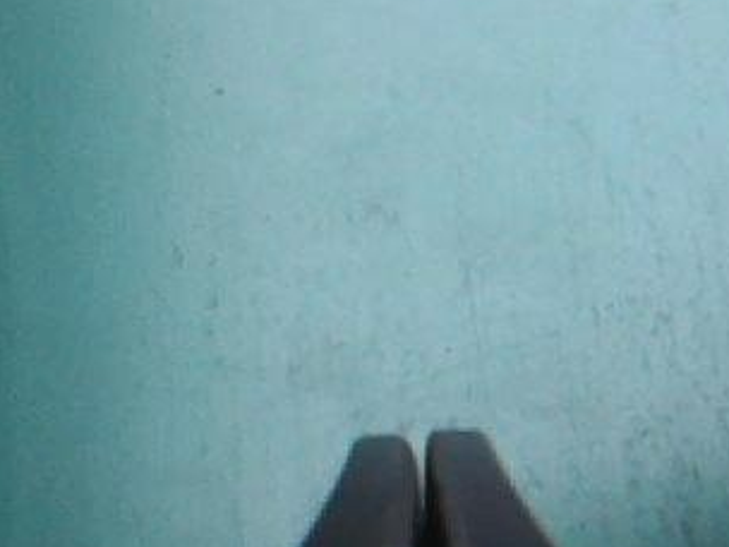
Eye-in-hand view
[INFO] farther from viewpoint point (x=519, y=545) vs point (x=420, y=329): Point (x=420, y=329)
[INFO] spatial distance point (x=190, y=197) to point (x=519, y=545): 336 mm
[INFO] distance from camera to point (x=358, y=202): 432 mm
[INFO] distance camera to point (x=425, y=423): 413 mm
[INFO] point (x=296, y=466) camera range: 397 mm
